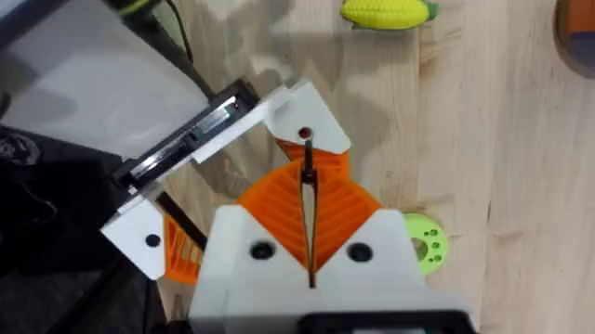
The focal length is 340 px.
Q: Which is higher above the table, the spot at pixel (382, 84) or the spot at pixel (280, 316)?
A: spot at pixel (280, 316)
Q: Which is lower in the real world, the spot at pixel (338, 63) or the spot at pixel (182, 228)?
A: spot at pixel (338, 63)
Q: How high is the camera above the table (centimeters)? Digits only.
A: 39.6
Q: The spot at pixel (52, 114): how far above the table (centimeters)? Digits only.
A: 26.3
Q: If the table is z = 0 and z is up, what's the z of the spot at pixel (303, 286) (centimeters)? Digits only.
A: 32.6
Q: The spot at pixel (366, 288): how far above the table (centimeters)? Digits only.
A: 32.7
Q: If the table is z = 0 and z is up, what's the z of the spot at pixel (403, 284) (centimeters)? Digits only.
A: 32.5
